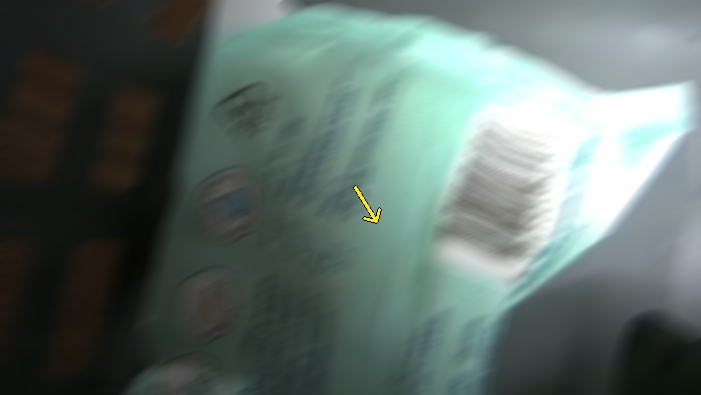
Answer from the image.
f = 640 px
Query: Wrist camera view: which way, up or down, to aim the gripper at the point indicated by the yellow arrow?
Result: up
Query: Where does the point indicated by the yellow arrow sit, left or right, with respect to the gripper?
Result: right
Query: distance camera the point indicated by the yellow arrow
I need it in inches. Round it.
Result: 4 in
